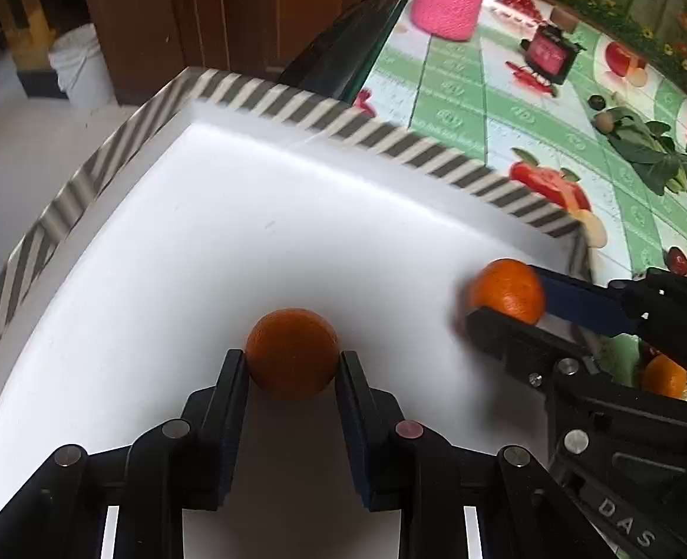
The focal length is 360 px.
Operator: Find the tray. Give the pixel, then the depth in millimetres.
Robot: 237,92, 165 mm
Operator: Point to an orange, then give the depth in millimetres.
Robot: 291,352, 109 mm
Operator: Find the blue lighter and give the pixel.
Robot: blue lighter not visible
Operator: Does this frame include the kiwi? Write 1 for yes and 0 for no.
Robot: 0
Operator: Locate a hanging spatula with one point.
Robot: no hanging spatula in this image
